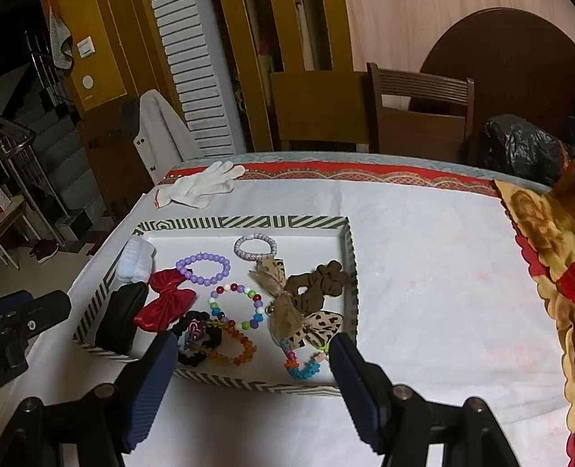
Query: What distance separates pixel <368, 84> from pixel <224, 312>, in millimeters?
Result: 862
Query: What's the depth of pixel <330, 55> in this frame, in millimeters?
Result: 829
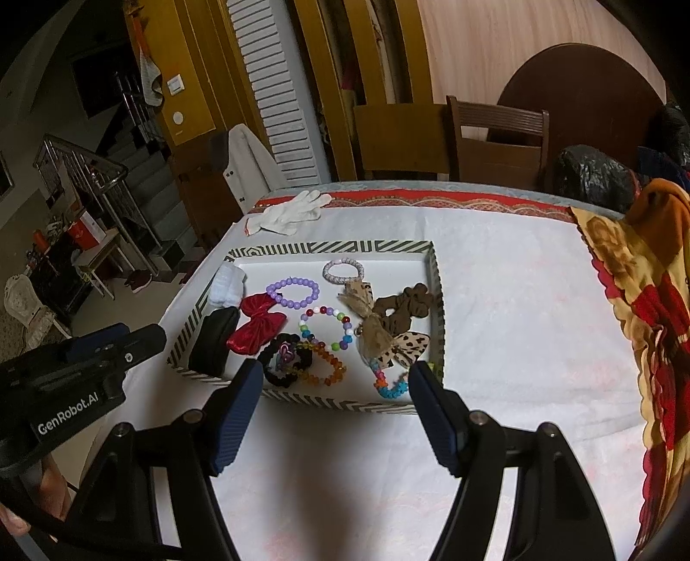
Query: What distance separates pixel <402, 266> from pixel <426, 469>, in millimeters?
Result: 266
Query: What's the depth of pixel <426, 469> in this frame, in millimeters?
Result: 194
